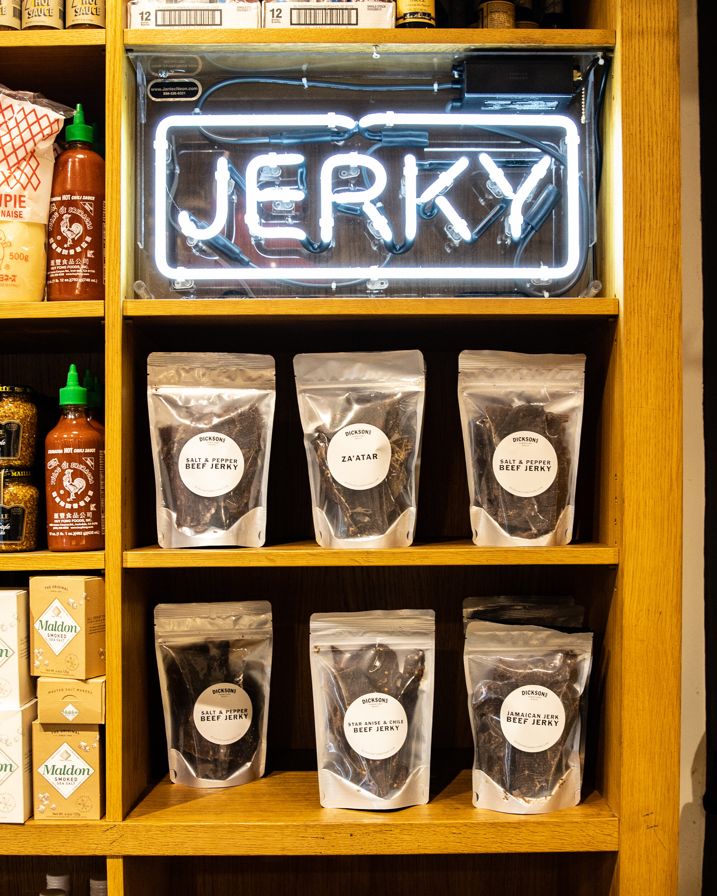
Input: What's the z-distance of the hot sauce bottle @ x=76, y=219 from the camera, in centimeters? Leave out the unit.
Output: 102.8
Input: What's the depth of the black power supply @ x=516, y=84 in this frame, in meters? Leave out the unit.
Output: 1.048
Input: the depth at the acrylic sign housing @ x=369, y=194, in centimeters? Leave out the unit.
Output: 104.9
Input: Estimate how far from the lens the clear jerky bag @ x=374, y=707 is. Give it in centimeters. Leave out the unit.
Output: 102.4
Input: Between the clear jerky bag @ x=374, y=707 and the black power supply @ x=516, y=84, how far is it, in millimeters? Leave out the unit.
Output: 729
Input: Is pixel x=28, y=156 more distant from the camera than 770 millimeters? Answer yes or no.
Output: Yes
